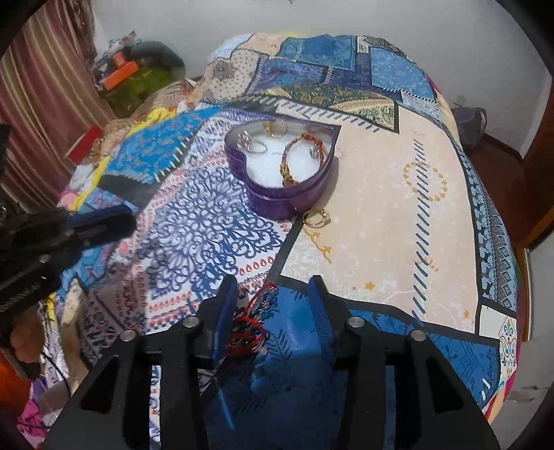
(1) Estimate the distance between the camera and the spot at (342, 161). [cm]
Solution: 19.9
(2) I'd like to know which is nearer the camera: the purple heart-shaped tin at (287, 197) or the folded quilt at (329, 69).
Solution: purple heart-shaped tin
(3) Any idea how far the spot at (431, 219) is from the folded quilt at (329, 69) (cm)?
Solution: 55.4
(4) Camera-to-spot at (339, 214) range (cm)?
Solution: 16.5
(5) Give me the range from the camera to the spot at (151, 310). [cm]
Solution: 13.3
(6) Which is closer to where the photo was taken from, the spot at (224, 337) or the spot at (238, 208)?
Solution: spot at (224, 337)
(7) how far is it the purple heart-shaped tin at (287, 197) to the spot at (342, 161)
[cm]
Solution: 9.2
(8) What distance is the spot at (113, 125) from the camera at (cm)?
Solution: 80.2
